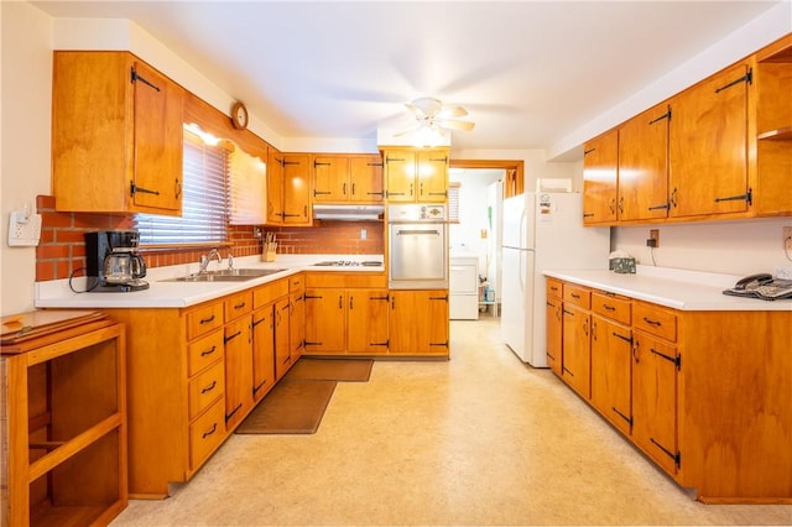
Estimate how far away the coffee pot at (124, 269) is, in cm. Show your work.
Edges: (102, 268), (146, 268)
Real span ≈ 22.7 cm
Span in the image = 146 - 102 = 44 px
Focal length ≈ 370 px
Depth = focal length × real span / span in the image = 370 × 22.7 / 44 = 190.9 cm
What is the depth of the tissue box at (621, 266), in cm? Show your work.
Edges: (609, 265), (636, 266)
Real span ≈ 22.5 cm
Span in the image = √((636 - 609)² + (266 - 265)²) = 27 px
Depth = focal length × real span / span in the image = 370 × 22.5 / 27 = 308.3 cm
